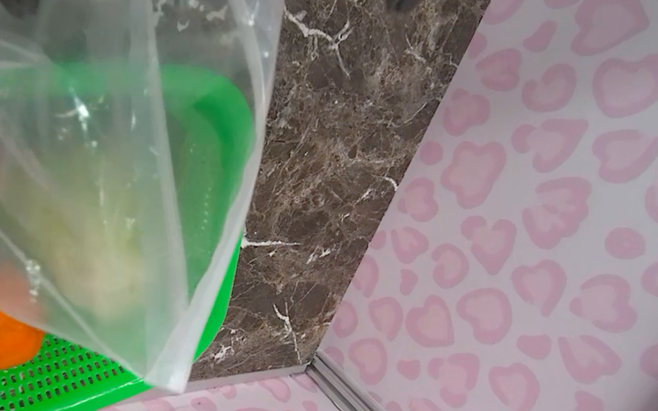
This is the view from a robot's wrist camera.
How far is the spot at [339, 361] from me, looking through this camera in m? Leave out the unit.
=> 0.84
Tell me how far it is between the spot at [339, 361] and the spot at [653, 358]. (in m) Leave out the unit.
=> 0.41
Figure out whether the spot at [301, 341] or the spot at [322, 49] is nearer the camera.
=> spot at [322, 49]
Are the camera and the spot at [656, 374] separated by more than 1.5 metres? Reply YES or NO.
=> NO
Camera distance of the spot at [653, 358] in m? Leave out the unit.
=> 0.62
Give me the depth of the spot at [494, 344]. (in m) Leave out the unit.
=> 0.71
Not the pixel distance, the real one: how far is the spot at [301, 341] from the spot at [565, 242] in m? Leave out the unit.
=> 0.37
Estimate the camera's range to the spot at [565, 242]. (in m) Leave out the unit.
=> 0.69
